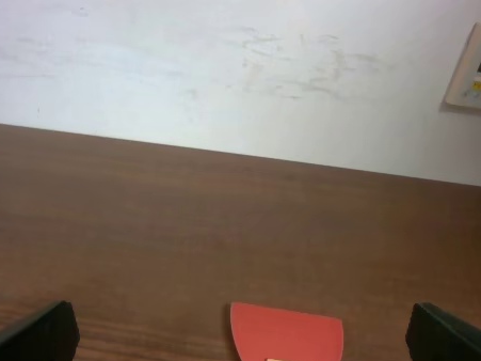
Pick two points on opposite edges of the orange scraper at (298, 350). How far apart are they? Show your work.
Actual span ≈ 8.4 cm
Opposite edges: (235, 341), (340, 357)
Span in the image = √((340 - 235)² + (357 - 341)²) = 106 px
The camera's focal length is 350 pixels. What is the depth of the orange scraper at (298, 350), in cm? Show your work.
Distance from the camera = focal length × actual span / span in the image = 350 × 8.4 / 106 = 27.7 cm
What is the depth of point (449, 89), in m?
0.56
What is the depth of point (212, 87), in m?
0.58
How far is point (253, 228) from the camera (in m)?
0.44
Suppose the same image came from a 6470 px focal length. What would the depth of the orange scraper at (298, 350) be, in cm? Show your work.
Distance from the camera = focal length × actual span / span in the image = 6470 × 8.4 / 106 = 512.7 cm
